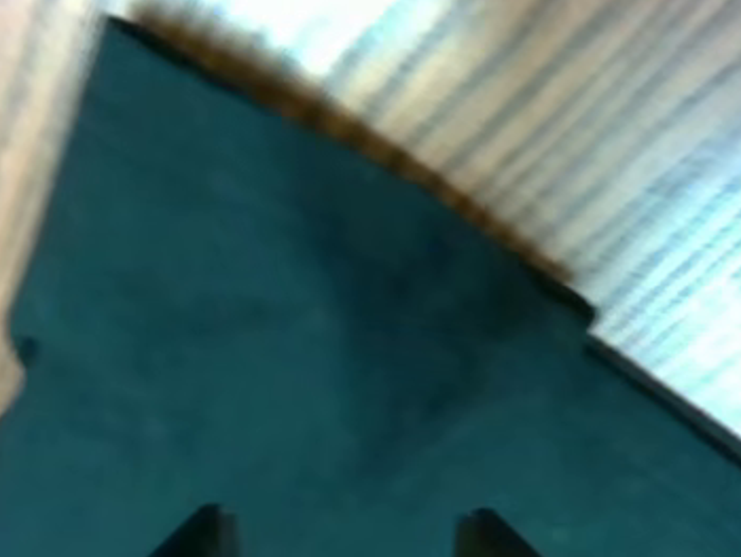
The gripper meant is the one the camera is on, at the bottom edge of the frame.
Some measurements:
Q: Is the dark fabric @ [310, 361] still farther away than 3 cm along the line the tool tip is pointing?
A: yes
